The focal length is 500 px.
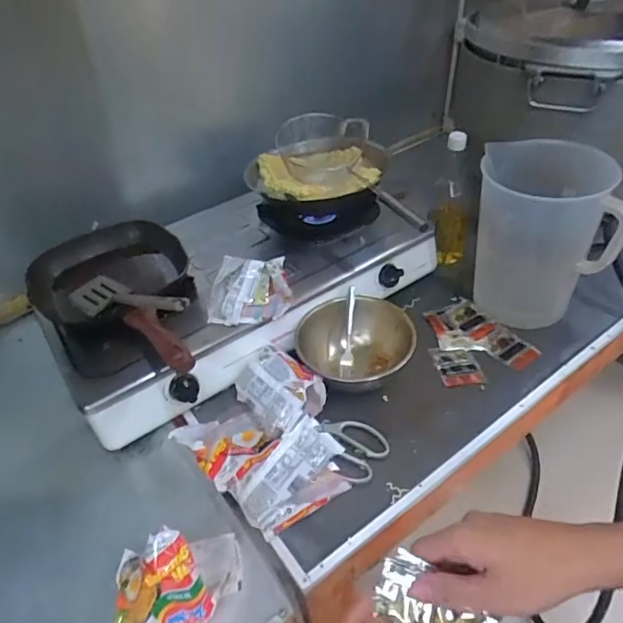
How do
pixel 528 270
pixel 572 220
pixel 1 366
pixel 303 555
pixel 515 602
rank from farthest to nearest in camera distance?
1. pixel 1 366
2. pixel 528 270
3. pixel 572 220
4. pixel 303 555
5. pixel 515 602

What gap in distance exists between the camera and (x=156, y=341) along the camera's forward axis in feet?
2.226

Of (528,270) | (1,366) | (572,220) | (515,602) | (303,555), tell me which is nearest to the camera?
(515,602)

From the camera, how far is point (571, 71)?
2.454ft

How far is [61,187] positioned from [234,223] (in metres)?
0.531

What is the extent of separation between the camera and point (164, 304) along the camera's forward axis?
64.9cm

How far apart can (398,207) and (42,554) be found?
2.407 feet

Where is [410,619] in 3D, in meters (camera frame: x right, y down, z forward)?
(0.078, 0.240, 0.390)

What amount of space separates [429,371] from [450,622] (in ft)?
1.577

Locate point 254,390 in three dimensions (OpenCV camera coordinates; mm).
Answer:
(-87, 121, 764)

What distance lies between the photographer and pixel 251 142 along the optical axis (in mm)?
1414

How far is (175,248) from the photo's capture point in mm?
901

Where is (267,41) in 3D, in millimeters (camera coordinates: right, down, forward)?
(-98, -607, 1125)

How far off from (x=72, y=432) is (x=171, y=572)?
37.9 centimetres

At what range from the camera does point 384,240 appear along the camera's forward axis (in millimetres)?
949

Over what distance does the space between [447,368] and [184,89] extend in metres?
0.968

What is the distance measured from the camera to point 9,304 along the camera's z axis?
3.454 feet

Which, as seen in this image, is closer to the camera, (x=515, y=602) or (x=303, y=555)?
(x=515, y=602)

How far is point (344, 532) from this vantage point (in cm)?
65.2

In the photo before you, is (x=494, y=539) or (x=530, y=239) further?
(x=530, y=239)

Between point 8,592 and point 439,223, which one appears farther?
point 439,223

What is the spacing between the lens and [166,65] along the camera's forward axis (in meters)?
1.221

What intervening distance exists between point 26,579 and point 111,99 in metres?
1.062
